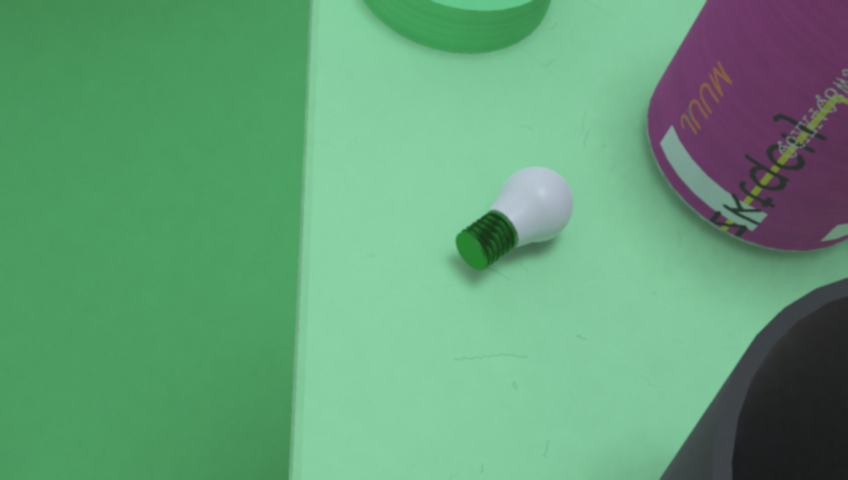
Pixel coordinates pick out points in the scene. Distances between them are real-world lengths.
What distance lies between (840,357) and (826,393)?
0.046ft

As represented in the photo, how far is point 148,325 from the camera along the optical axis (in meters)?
1.123

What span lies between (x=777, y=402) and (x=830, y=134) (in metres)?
0.074

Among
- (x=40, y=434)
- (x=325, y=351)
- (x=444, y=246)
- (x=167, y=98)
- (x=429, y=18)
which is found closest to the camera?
(x=325, y=351)

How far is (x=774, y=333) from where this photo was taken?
152mm

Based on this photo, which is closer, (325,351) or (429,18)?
(325,351)

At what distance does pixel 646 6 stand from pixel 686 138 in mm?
75

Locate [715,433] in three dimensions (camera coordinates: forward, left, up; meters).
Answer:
(0.142, -0.044, -0.029)

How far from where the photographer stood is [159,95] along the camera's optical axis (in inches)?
50.84

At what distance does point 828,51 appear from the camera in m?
0.212

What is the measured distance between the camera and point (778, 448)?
0.208 meters

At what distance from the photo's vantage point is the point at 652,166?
0.284 meters

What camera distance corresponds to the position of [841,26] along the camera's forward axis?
0.207 metres

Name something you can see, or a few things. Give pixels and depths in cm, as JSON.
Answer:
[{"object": "bulb", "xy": [518, 217], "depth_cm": 24.6}]

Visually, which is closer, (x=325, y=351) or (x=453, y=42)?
(x=325, y=351)

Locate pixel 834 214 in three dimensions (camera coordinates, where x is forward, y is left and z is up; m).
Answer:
(0.254, -0.110, 0.007)

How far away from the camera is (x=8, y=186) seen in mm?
1184

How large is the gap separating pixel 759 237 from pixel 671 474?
0.385 feet
